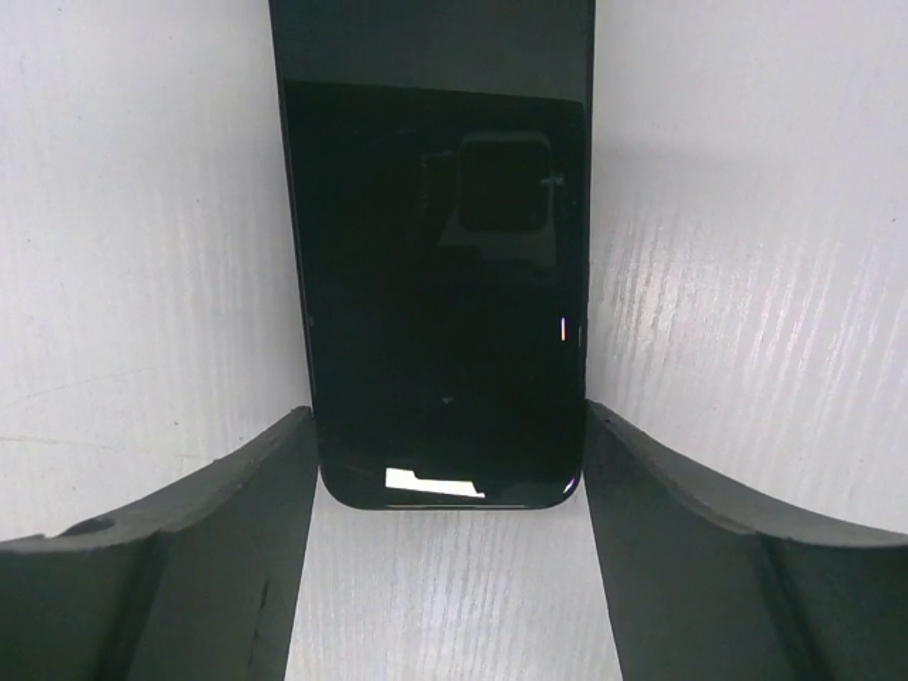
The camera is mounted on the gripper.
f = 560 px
true length of the phone near 443,220 (centimetres) ... 11.0
the phone near 443,220 width (centimetres) ... 7.1
estimated depth of the phone near 443,220 (centimetres) ... 13.3
